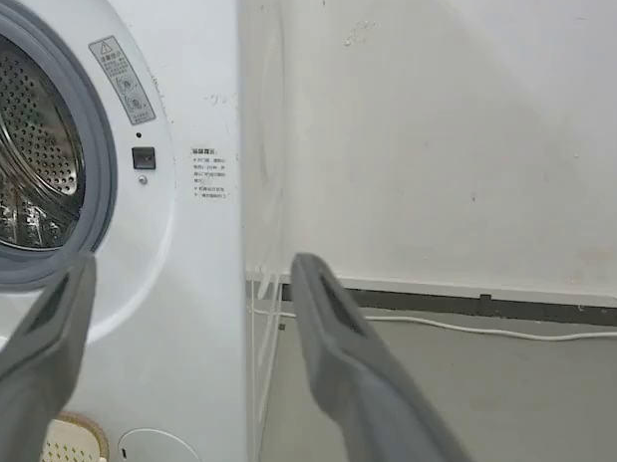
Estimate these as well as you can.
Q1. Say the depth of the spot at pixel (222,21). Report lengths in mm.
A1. 383 mm

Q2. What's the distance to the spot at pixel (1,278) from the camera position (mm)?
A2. 506 mm

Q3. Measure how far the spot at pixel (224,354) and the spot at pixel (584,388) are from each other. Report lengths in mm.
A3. 683 mm

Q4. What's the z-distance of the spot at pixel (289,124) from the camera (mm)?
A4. 958 mm

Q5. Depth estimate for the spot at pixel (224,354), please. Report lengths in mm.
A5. 510 mm

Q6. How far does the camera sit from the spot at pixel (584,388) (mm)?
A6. 924 mm

